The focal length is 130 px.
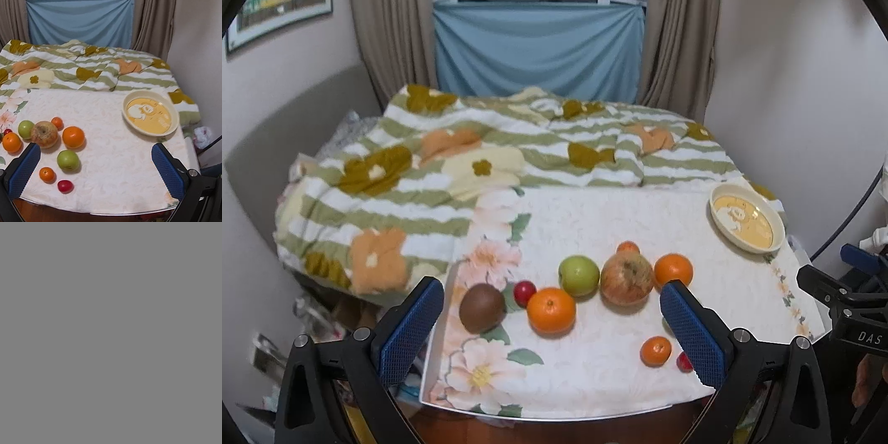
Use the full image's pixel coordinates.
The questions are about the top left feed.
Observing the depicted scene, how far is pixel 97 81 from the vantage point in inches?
29.72

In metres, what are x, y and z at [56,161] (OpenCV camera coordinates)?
(-0.134, 0.129, 0.293)

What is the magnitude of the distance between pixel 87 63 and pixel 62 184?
3.159 ft

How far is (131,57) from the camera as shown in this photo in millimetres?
1168

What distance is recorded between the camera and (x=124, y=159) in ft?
1.058

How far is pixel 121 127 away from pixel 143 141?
0.076m

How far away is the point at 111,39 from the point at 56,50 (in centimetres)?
79.1

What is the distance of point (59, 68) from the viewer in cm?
89.1

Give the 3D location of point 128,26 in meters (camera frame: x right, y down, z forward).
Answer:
(0.243, -1.016, 1.356)

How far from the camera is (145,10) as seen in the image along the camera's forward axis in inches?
41.53

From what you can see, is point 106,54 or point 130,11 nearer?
point 106,54

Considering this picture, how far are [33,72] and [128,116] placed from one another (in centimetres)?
77.1

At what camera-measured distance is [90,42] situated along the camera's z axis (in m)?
1.474

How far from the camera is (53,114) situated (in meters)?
0.395

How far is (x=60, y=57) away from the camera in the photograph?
3.138 feet

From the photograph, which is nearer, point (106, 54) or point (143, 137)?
point (143, 137)

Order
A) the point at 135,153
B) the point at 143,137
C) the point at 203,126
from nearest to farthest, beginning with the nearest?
the point at 135,153 → the point at 143,137 → the point at 203,126
